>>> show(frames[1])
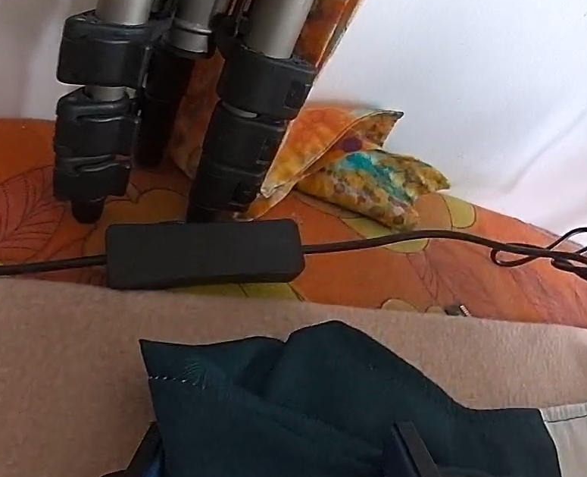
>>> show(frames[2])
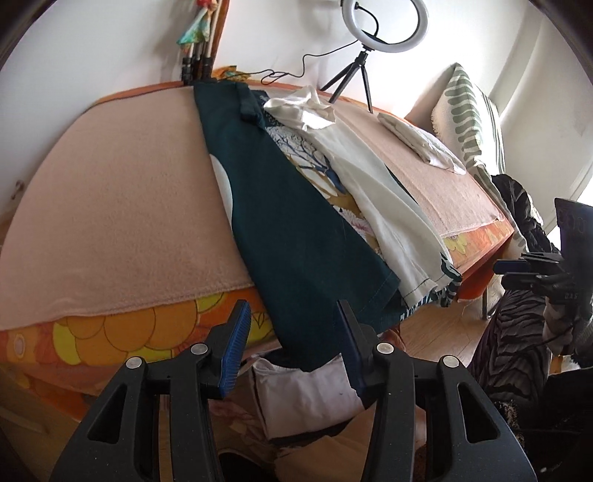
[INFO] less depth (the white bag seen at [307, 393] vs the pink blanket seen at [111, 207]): The pink blanket
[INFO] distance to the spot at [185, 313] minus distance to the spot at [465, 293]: -56.2 cm
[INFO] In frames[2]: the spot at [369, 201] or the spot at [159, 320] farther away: The spot at [369, 201]
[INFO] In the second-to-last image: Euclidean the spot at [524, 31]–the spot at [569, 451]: 19.7 cm
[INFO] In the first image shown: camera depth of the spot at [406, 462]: 9.3 cm
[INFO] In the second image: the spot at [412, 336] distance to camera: 58.6 cm
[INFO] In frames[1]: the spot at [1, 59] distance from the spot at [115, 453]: 17.2 cm
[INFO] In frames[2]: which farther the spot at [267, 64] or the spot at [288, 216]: The spot at [267, 64]
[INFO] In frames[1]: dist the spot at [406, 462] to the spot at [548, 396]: 13.1 cm
